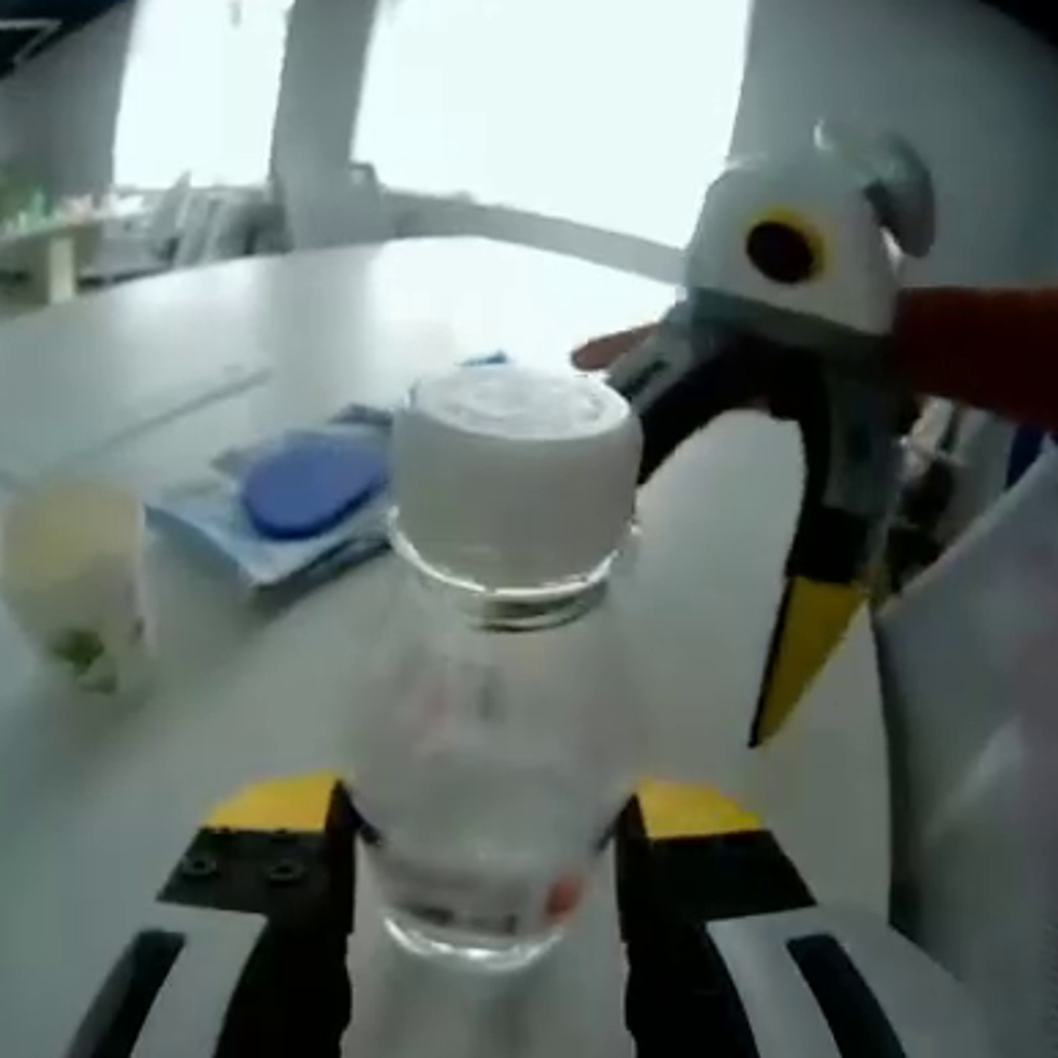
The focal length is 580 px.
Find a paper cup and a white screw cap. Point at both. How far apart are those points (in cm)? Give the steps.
Paper cup: at (64, 550), depth: about 19.7 cm
White screw cap: at (515, 460), depth: about 6.2 cm
Gap in the image plane: about 17.7 cm
Depth gap = 19.7 - 6.2 = 13.5 cm
Distance = sqrt(gap in the image plane^2 + depth gap^2) = sqrt(17.7^2 + 13.5^2) = 22.3 cm
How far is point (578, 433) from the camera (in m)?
0.064
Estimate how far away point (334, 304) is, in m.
0.801
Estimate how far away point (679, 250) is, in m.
2.060
